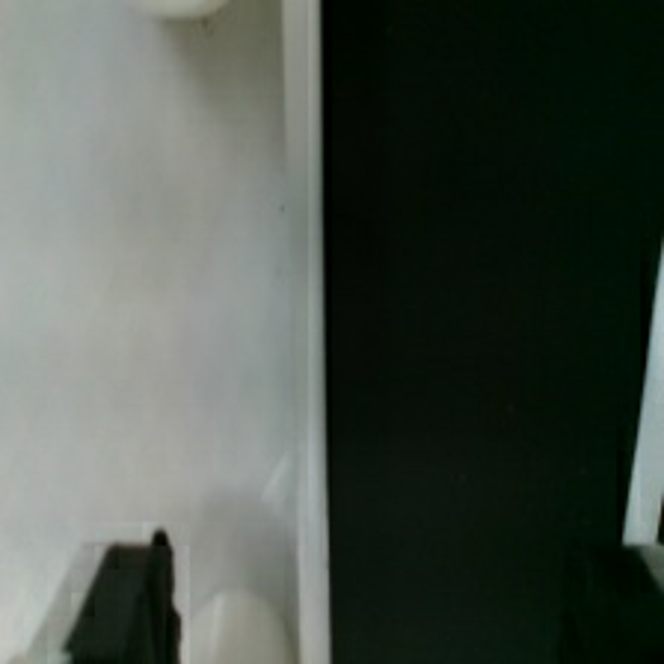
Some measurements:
Input: Report the depth value at pixel [90, 45]. Give it in centimeters.
Output: Roughly 10.9 centimeters
Input: I want to know how far pixel [16, 514] is from pixel [90, 45]. Give it in centimeters.
Output: Roughly 7.3 centimeters
Input: camera to pixel [16, 514] distance pls
Give it in centimeters.
Output: Roughly 12.5 centimeters
Input: what depth is pixel [422, 217] at
Give it in centimeters.
Output: Roughly 10.5 centimeters
Input: So how far away from us is pixel [638, 333] in this picture? Give it in centimeters.
Output: Roughly 13.3 centimeters
